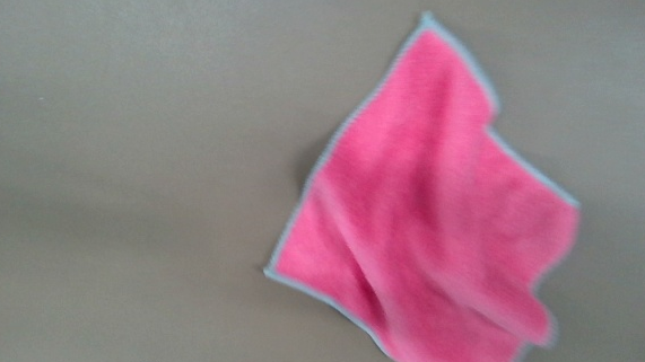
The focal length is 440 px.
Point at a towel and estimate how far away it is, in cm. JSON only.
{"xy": [426, 231], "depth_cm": 33.6}
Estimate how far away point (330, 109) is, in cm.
31.9
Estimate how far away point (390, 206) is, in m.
0.33
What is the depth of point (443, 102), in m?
0.31
